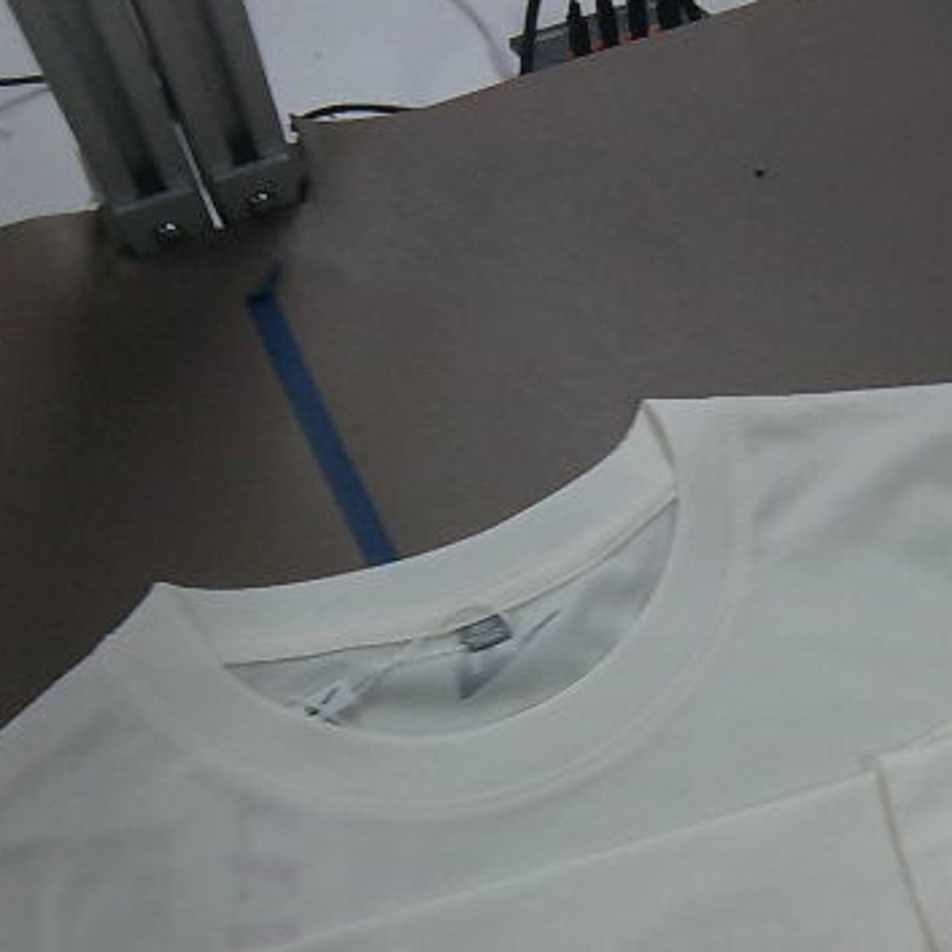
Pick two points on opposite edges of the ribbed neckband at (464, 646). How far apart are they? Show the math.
Actual span ≈ 17.6 cm
Opposite edges: (197, 746), (741, 544)
Apparent span = √((741 − 197)² + (746 − 544)²) = 580 px
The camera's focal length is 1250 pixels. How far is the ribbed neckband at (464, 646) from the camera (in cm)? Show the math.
Distance = focal length × actual span / apparent span = 1250 × 17.6 / 580 = 37.9 cm
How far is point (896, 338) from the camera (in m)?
0.439
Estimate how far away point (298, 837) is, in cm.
35.5
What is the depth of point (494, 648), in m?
0.383
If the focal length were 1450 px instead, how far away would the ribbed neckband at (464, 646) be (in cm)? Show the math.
Distance = focal length × actual span / apparent span = 1450 × 17.6 / 580 = 44.0 cm
